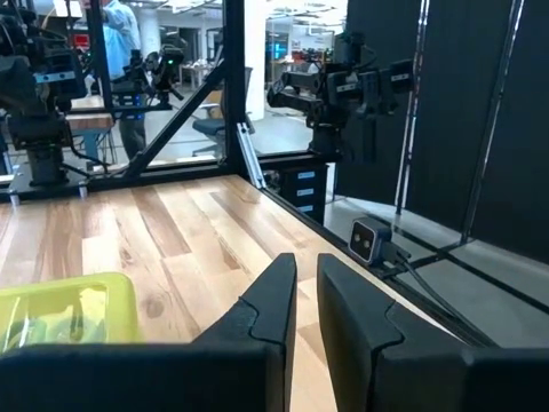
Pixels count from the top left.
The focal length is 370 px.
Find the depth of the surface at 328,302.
About 9 cm
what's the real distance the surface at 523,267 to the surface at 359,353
About 262 cm
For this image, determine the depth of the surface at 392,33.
About 256 cm
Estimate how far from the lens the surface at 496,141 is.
About 220 cm
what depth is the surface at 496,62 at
About 213 cm
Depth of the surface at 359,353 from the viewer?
About 7 cm
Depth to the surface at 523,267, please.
About 221 cm
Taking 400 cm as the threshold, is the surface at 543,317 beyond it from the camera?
No
